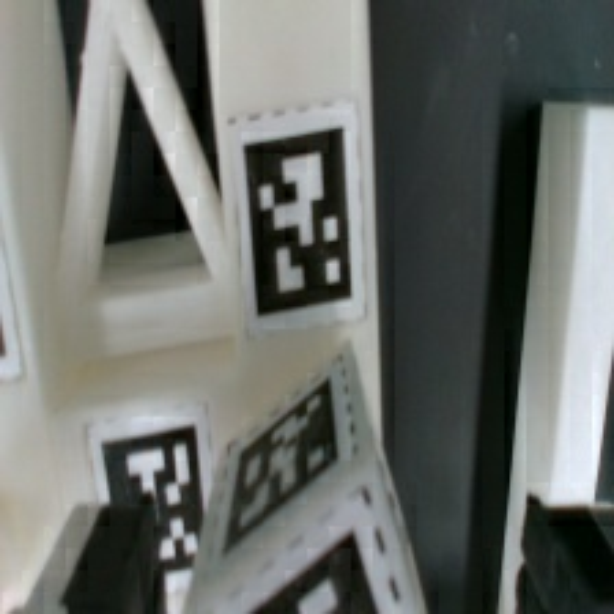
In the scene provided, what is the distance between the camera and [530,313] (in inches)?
7.67

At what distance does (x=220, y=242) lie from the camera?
3.63 inches

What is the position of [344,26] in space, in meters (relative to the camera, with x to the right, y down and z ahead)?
(0.006, -0.029, 0.082)

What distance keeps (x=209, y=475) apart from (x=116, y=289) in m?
0.030

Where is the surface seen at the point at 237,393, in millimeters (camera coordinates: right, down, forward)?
(-16, 11, 92)

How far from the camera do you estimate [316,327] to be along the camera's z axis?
0.299ft

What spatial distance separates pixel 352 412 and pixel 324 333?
0.021 m

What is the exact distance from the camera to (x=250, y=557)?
6.4 cm

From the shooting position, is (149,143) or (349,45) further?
(149,143)

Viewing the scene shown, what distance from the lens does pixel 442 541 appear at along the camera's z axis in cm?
21.7

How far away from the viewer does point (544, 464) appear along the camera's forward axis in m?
0.184

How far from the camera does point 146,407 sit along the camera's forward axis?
0.298 ft

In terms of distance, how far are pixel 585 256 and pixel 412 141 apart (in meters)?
0.070

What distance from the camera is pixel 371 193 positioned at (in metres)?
0.088

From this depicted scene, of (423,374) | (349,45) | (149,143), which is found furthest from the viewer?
(423,374)

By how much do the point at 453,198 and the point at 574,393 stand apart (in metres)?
0.065

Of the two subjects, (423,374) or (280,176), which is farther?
(423,374)

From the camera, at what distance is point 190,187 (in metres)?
0.091

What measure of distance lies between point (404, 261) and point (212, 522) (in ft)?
0.439

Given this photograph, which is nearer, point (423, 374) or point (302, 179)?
point (302, 179)

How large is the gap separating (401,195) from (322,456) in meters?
0.130

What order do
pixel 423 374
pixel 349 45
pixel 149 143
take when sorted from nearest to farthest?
pixel 349 45 → pixel 149 143 → pixel 423 374

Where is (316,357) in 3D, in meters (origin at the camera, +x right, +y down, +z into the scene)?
(0.001, 0.007, 0.092)
